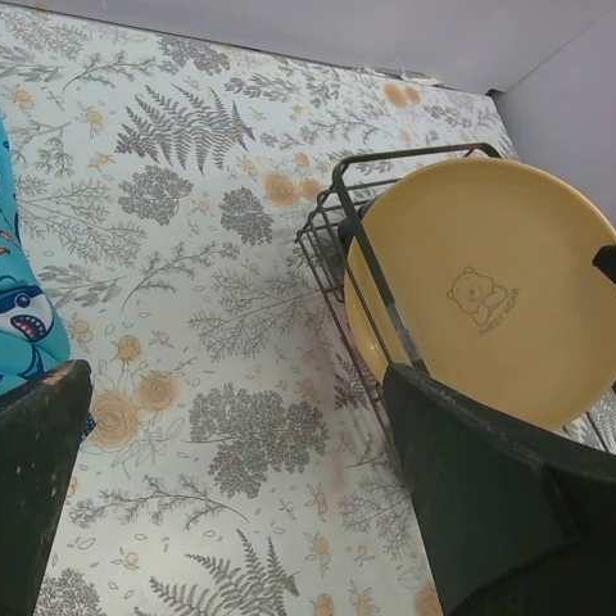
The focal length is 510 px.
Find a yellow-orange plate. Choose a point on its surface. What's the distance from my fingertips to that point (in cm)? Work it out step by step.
Where the fingertips would meet: at (236, 373), depth ≈ 14.9 cm
Yellow-orange plate: at (487, 244), depth ≈ 33.3 cm
Ahead = object depth - fingertip depth = 33.3 - 14.9 = 18.4 cm
Right of the fingertips ≈ 16.5 cm
Down from the fingertips ≈ -6.3 cm
Straight-line distance = sqrt(ahead^2 + right^2 + down^2) = sqrt(18.4^2 + 16.5^2 + (-6.3)^2) = 25.5 cm
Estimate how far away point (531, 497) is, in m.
0.07
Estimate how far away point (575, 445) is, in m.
0.09
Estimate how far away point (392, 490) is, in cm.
45.8
